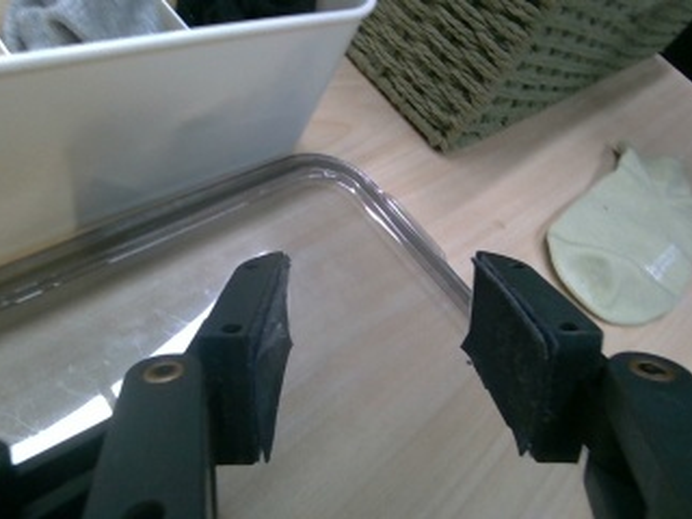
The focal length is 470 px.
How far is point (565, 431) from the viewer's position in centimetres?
7.5

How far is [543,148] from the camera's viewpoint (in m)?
0.304

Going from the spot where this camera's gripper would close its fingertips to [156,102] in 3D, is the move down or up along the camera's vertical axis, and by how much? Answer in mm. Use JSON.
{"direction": "up", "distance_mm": 51}

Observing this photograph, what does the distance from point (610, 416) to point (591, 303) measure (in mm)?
196

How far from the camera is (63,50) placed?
9.9cm

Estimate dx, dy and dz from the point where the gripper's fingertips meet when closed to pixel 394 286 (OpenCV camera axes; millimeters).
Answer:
(13, 4, 84)

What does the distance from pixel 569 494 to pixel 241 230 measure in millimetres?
160

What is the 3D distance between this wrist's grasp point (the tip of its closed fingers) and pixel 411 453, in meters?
0.079

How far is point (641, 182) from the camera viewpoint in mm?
315

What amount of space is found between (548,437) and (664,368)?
0.020 metres

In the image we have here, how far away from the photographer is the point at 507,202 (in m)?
0.259

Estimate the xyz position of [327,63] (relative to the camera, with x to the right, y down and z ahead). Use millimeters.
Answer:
(-7, -71, 169)

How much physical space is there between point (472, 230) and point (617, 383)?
178 millimetres

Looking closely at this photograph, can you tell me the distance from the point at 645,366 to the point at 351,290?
0.128 metres

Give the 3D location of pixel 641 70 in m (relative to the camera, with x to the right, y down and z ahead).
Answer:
(0.275, -0.176, 0.439)

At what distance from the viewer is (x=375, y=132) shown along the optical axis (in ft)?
0.816

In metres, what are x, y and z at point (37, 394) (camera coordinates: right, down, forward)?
(-0.088, 0.038, 0.130)

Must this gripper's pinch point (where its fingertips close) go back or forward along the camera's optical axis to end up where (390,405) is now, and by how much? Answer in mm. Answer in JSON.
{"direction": "forward", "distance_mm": 56}

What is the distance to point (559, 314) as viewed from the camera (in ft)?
0.253

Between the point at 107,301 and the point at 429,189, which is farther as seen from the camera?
the point at 429,189

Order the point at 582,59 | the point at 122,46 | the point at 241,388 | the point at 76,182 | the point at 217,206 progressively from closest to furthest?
the point at 241,388, the point at 122,46, the point at 76,182, the point at 217,206, the point at 582,59

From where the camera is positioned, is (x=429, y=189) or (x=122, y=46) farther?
(x=429, y=189)

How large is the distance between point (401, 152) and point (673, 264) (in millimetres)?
184

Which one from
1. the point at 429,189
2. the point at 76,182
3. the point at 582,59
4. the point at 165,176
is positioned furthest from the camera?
the point at 582,59

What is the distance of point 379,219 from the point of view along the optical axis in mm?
214

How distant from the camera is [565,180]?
0.293 meters

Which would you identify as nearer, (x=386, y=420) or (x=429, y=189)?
(x=386, y=420)
